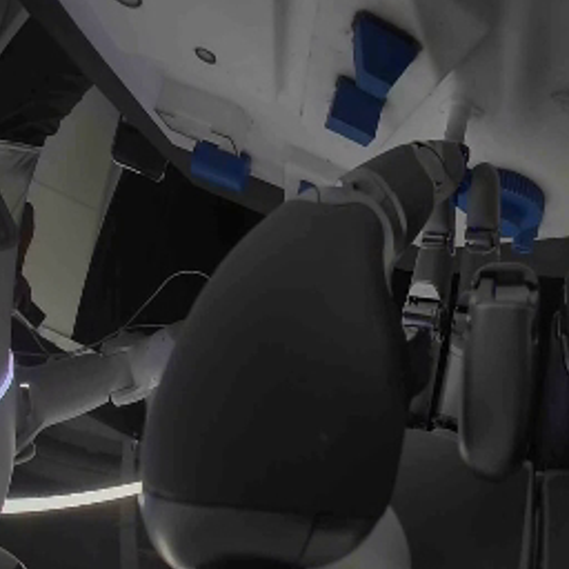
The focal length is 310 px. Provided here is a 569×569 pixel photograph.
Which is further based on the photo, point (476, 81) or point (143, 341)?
point (143, 341)

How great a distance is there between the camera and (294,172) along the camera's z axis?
26.6cm

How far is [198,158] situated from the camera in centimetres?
31.6

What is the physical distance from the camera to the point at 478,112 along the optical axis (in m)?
0.11

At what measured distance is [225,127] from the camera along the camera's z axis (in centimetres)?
22.0

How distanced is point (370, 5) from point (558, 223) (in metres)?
0.19

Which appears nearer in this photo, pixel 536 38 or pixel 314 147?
pixel 536 38

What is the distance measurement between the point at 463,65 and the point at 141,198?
2.13m

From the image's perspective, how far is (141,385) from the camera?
1.943ft

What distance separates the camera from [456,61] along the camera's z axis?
0.08m

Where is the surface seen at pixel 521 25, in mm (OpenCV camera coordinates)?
(69, -65, 60)

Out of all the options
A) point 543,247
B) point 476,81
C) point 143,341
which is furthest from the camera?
point 143,341

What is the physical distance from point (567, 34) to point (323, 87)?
0.11 m

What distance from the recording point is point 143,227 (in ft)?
6.30

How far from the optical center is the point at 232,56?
14.0 centimetres

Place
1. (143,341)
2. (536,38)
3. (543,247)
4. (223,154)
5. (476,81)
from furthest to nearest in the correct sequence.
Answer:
(143,341), (223,154), (543,247), (476,81), (536,38)

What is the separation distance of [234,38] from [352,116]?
64 mm

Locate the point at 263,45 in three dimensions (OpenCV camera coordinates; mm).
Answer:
(-14, -85, 123)

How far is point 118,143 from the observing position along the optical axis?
1.65 m

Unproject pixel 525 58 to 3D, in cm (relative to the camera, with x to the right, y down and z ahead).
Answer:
(7.9, -6.3, 6.9)

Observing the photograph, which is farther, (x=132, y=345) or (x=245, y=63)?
(x=132, y=345)

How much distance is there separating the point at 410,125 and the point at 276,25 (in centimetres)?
8.2

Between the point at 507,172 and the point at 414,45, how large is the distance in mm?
97
